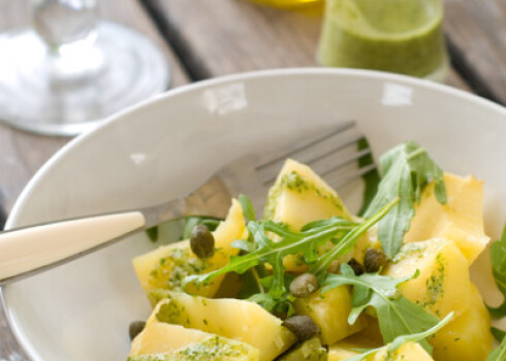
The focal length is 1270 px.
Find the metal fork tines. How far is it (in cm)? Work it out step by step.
Position in the image: (309, 150)
Edges: (224, 181), (367, 145)
Apparent size = √((367 - 224)² + (181 - 145)²) = 147 px
Physical size ≈ 5.9 cm
Distance from the camera = focal length × physical size / apparent size = 1270 × 5.9 / 147 = 51.0 cm
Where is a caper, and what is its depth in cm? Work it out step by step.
Position in the image: (302, 327)
Edges: (283, 321), (318, 332)
Apparent size = √((318 - 283)² + (332 - 321)²) = 37 px
Physical size ≈ 1.2 cm
Distance from the camera = focal length × physical size / apparent size = 1270 × 1.2 / 37 = 41.2 cm
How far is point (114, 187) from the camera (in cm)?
48.6
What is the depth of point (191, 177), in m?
0.504
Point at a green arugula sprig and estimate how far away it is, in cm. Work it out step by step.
Position in the image: (292, 247)
Edges: (183, 282), (398, 201)
Apparent size = √((398 - 183)² + (282 - 201)²) = 230 px
Physical size ≈ 7.8 cm
Distance from the camera = focal length × physical size / apparent size = 1270 × 7.8 / 230 = 43.1 cm
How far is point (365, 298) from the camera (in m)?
0.423
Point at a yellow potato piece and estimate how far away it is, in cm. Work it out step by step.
Position in the image: (301, 203)
Edges: (298, 272), (303, 164)
Apparent size = √((303 - 298)² + (272 - 164)²) = 108 px
Physical size ≈ 3.9 cm
Distance from the camera = focal length × physical size / apparent size = 1270 × 3.9 / 108 = 45.9 cm
